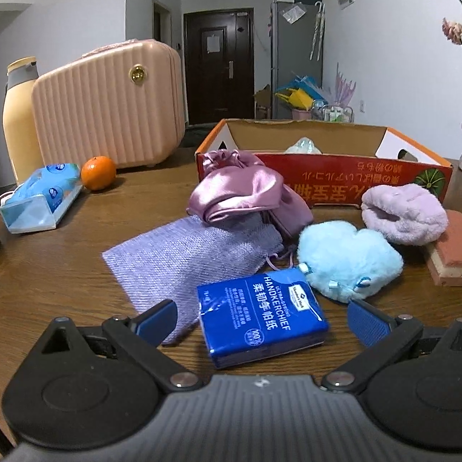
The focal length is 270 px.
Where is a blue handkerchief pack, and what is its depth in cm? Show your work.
Location: (261, 315)
Opposite edges: (201, 329), (318, 303)
Span in pixels = √((318 − 201)² + (329 − 303)²) = 120 px
Actual span ≈ 7.5 cm
Depth = focal length × actual span / span in pixels = 270 × 7.5 / 120 = 16.9 cm
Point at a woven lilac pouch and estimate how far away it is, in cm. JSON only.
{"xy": [190, 253], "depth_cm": 19.5}
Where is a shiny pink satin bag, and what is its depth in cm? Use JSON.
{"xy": [240, 192], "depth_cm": 21.5}
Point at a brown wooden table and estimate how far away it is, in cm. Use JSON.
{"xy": [68, 258], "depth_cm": 24.0}
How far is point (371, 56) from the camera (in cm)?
134.4
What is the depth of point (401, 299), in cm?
19.7
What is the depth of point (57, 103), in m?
0.339
